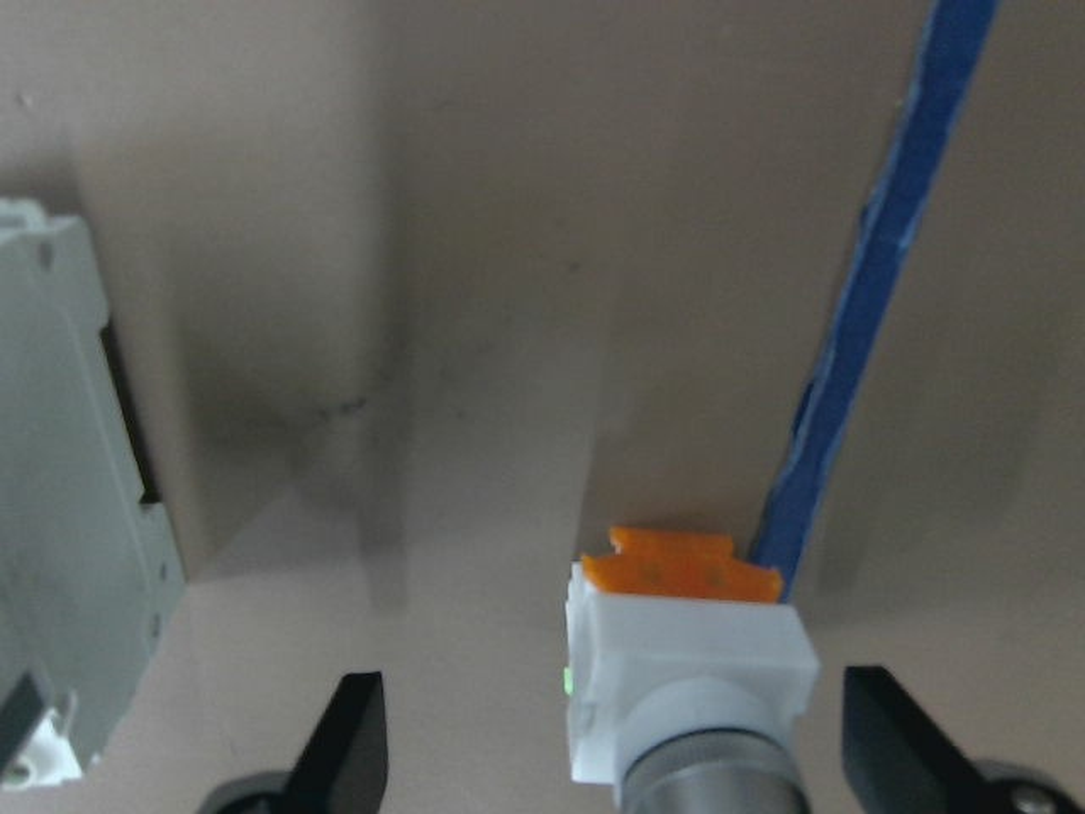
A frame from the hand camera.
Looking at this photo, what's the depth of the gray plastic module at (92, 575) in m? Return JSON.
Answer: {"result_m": 0.122}
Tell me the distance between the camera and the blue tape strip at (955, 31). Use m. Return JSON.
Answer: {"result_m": 0.112}
